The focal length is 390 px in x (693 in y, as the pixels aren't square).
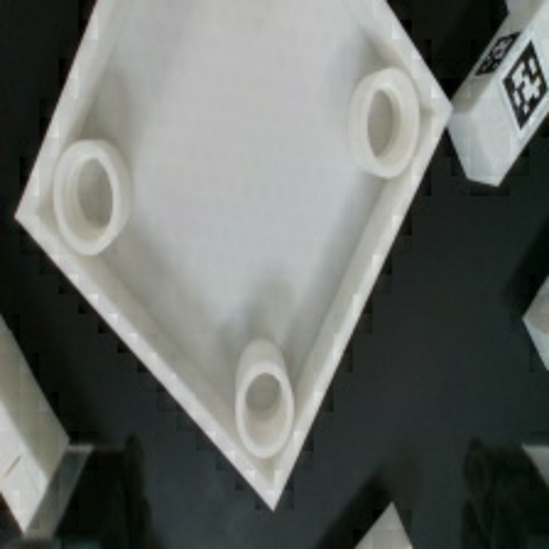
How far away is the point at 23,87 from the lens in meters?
0.213

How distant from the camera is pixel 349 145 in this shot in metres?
0.237

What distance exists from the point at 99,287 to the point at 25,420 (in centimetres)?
6.1

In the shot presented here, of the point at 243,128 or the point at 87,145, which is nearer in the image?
the point at 87,145

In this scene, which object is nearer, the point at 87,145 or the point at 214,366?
the point at 87,145

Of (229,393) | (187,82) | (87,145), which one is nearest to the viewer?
(87,145)

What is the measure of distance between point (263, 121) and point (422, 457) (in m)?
0.169

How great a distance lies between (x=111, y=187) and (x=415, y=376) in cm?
20.3

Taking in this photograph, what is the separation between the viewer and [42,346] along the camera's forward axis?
23.0cm

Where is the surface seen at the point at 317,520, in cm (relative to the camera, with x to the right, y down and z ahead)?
(2.7, 9.6, 26.4)

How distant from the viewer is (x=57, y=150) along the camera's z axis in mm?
201

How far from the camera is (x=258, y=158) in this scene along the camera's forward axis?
231 millimetres

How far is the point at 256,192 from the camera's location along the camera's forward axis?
233 mm

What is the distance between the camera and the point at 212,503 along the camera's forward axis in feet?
0.830

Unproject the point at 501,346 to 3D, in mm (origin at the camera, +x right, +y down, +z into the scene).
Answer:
(153, 30, 267)

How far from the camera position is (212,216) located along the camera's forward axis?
23.2 cm

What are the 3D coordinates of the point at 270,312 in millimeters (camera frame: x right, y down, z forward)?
(-5, 15, 243)

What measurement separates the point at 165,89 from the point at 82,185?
0.056 m

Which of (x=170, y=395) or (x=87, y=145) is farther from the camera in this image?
(x=170, y=395)

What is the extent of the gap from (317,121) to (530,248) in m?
0.155

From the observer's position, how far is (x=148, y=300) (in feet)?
0.764

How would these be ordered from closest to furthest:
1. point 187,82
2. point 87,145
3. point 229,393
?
point 87,145
point 187,82
point 229,393

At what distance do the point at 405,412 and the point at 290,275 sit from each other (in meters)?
0.097
